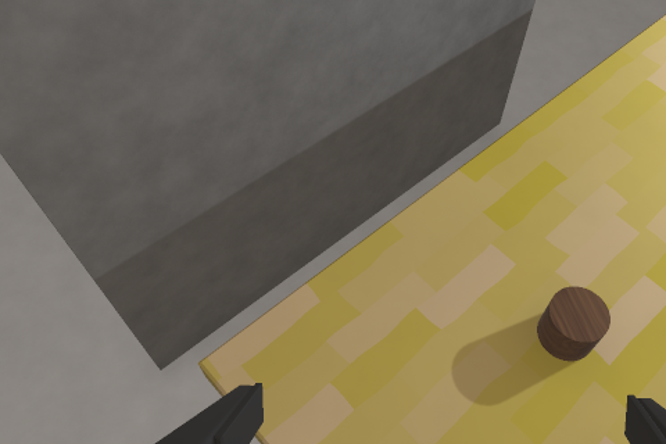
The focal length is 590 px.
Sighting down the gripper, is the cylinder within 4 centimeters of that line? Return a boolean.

False

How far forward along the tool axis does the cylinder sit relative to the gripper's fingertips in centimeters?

25.0 centimeters

